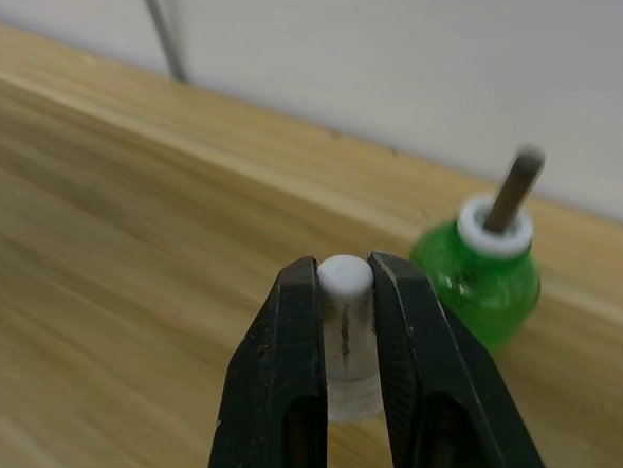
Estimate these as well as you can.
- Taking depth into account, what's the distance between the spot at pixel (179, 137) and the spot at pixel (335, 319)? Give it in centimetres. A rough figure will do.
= 22
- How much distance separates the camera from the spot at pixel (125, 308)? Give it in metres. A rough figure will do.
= 0.19
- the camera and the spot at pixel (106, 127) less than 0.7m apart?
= Yes.
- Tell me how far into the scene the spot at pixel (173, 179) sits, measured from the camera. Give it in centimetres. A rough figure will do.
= 25
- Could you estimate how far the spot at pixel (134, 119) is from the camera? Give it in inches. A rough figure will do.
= 11
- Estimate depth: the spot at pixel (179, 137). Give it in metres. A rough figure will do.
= 0.28
